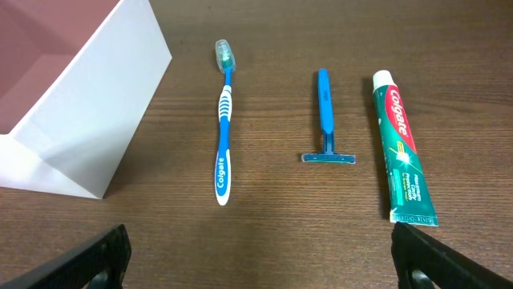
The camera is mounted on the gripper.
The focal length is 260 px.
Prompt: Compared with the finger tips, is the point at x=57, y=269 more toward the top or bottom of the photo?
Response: bottom

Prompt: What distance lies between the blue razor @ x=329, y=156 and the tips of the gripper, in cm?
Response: 13.8cm

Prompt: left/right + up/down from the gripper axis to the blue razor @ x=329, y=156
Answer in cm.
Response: right by 6.1cm and down by 2.9cm

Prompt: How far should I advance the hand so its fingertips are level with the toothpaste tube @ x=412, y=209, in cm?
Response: 7.8cm

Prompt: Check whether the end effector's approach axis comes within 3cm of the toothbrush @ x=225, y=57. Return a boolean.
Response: false

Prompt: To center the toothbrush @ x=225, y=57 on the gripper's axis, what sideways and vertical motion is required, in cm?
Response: left by 3.3cm and up by 3.8cm

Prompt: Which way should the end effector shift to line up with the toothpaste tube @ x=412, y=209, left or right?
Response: right

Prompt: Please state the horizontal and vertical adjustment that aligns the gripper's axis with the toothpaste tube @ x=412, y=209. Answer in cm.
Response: right by 11.3cm and down by 4.9cm

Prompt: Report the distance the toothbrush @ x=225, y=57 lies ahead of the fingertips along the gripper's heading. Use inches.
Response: 9.0in

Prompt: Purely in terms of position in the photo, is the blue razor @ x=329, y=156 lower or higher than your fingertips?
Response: higher

